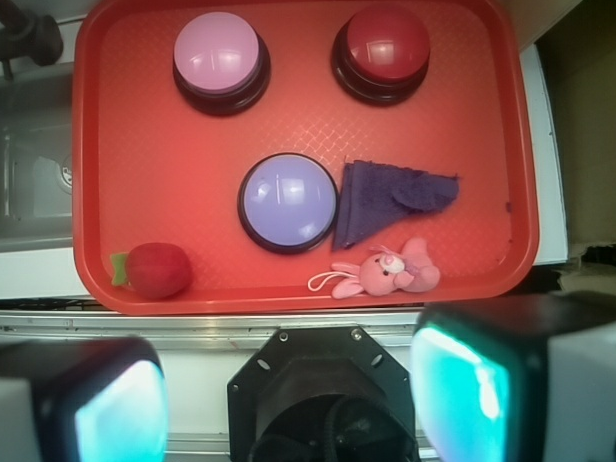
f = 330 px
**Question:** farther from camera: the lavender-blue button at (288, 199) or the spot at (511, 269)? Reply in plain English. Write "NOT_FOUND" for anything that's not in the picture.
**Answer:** It's the spot at (511, 269).

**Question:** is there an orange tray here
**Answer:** yes

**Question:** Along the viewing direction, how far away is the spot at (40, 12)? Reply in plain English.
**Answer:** That's 0.27 m.

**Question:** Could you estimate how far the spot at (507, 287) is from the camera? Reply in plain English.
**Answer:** Estimated at 0.29 m.

